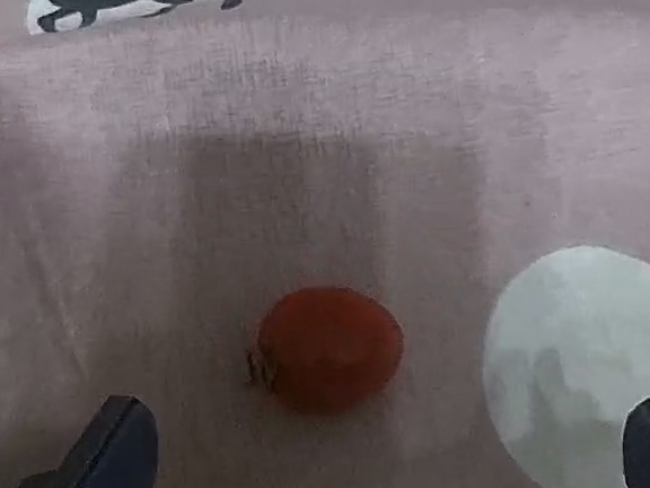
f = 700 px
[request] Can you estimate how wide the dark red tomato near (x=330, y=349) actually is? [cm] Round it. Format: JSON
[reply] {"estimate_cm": 3}
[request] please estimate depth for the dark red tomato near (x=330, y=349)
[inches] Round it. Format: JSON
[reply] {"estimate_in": 5}
